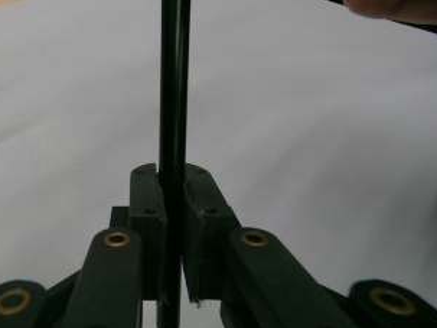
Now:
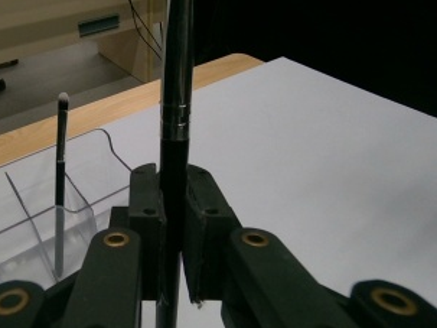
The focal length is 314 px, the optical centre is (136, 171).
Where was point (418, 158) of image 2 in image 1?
[313, 36]
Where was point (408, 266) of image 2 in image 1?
[286, 137]
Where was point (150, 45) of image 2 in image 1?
out of view
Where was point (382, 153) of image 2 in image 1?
[277, 34]
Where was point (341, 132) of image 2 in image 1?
[237, 16]
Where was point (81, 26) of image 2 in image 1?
out of view
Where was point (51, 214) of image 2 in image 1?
out of view
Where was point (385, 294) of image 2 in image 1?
on the gripper
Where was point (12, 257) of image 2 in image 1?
out of view
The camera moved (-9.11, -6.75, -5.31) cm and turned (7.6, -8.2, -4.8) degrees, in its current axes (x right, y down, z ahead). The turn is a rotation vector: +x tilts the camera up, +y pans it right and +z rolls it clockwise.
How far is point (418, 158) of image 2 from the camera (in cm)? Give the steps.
In image 1: (313, 36)
Lens distortion: small
With the camera's turn undone = (313, 36) rotated by (-7.6, 8.2, 4.8) degrees = (378, 90)
Parallax in y = 90 - 158 = -68 px
Pixels from centre = 90 - 171 = -81 px
Depth = (focal length * move down - pixels from centre * move ahead) / parallax = (314 * (-6.75) - (-81) * (-5.31)) / (-68) = (-2119.5 - 430.11) / (-68) = -2549.61 / (-68) = 37.5 cm
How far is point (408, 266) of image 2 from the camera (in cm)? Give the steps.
In image 1: (286, 137)
Lens distortion: small
With the camera's turn undone = (286, 137) rotated by (-7.6, 8.2, 4.8) degrees = (346, 193)
Parallax in y = 193 - 266 = -73 px
Pixels from centre = 193 - 171 = 22 px
Depth = (focal length * move down - pixels from centre * move ahead) / parallax = (314 * (-6.75) - 22 * (-5.31)) / (-73) = (-2119.5 - (-116.82)) / (-73) = -2002.68 / (-73) = 27.4 cm
